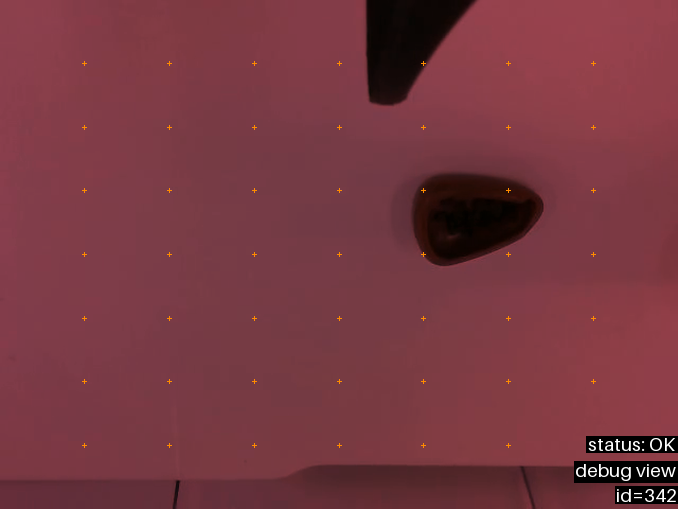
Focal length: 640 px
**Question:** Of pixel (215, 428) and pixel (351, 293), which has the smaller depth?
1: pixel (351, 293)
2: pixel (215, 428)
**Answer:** 1

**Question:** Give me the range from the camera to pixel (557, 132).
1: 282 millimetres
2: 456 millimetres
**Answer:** 2

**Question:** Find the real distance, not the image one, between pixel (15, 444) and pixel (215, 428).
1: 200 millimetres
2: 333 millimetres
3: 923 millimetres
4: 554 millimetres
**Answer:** 1

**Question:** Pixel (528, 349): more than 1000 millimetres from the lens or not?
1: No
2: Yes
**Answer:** 1

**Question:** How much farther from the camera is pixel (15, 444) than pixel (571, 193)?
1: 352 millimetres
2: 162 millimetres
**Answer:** 2

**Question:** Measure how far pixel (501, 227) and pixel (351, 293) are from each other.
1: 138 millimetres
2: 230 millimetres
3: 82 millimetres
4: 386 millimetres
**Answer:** 1

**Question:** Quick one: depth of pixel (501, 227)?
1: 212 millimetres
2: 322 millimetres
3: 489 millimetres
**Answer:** 3

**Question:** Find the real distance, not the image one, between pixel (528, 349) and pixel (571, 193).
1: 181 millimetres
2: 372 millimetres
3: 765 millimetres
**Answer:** 1

